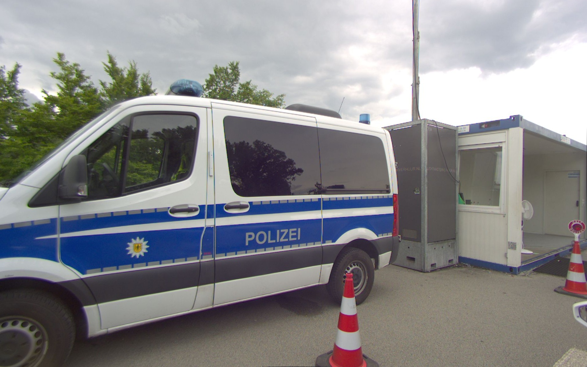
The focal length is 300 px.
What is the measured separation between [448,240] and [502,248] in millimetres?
909

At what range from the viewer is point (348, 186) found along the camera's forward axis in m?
3.72

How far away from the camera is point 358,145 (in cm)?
400

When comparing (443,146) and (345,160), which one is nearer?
(345,160)

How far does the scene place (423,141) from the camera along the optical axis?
5479 mm

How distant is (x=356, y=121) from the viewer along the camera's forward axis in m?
3.93

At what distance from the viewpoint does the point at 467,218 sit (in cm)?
614

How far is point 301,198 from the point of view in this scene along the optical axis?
3.37 meters

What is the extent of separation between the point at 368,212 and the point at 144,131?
316 centimetres

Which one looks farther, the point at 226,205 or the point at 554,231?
the point at 554,231

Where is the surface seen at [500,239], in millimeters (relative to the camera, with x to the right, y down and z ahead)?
(3842, 961, 5662)

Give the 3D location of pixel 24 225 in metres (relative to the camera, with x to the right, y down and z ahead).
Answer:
(-1.89, 0.26, 2.09)

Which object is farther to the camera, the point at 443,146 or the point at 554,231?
the point at 554,231

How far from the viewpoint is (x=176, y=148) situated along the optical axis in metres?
4.24

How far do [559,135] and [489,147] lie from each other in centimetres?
257

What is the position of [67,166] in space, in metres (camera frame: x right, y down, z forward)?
(-2.70, -0.21, 3.56)

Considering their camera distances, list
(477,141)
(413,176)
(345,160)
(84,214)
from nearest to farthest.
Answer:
(84,214) < (345,160) < (413,176) < (477,141)

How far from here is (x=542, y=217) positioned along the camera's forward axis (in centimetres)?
991

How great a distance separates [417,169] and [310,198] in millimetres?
2996

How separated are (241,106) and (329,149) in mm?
1153

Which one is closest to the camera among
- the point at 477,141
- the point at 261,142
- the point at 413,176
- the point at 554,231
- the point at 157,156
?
the point at 157,156

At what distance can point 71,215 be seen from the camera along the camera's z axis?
2.24 metres

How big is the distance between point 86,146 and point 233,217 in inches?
91.2
